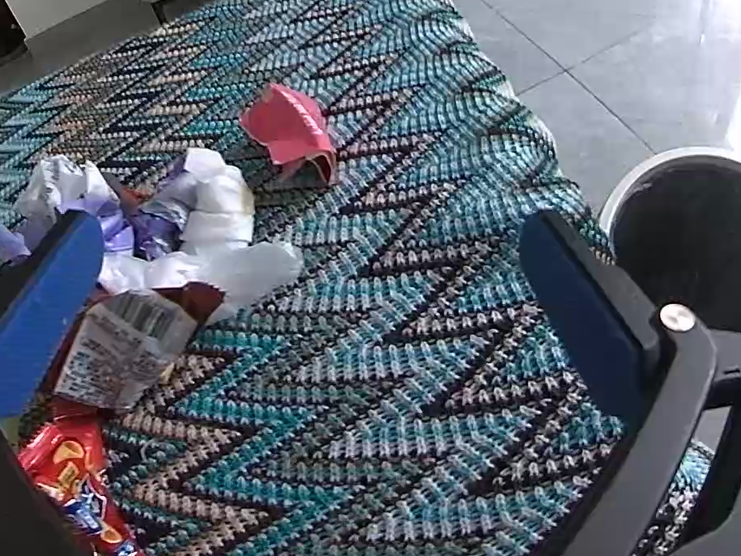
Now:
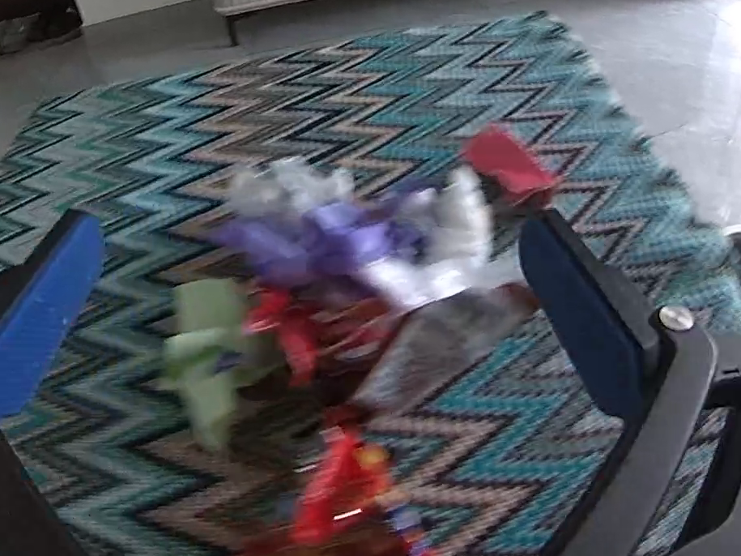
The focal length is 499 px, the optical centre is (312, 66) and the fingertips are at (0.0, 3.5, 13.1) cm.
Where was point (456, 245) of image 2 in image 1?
[210, 231]
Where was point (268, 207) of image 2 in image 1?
[34, 207]
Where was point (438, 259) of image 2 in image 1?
[189, 249]
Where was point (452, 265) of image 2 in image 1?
[190, 255]
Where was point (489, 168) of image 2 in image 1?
[262, 138]
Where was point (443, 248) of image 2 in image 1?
[195, 235]
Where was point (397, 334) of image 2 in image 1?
[75, 335]
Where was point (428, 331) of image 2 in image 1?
[100, 333]
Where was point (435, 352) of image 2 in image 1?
[114, 354]
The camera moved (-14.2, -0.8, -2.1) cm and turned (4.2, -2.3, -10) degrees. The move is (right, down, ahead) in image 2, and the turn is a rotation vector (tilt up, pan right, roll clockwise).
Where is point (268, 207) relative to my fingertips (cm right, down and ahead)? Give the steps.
Same point in image 1: (34, 207)
Lens distortion: too large to triangulate
Depth by eye ≈ 27.6 cm
Right of the camera ≈ -2.5 cm
Down from the camera ≈ 8.1 cm
Offset = (right, down, depth) - fingertips = (-2.5, 8.1, 27.6) - (0.0, 3.5, 13.1) = (-2.5, 4.6, 14.5) cm
Between the fingers? no
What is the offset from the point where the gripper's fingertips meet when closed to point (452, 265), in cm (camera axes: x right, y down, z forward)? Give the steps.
Same point in image 1: (190, 255)
Lens distortion: too large to triangulate
Depth by eye ≈ 24.2 cm
Right of the camera ≈ 7.4 cm
Down from the camera ≈ 10.6 cm
Offset = (right, down, depth) - fingertips = (7.4, 10.6, 24.2) - (0.0, 3.5, 13.1) = (7.4, 7.1, 11.1) cm
Between the fingers? no
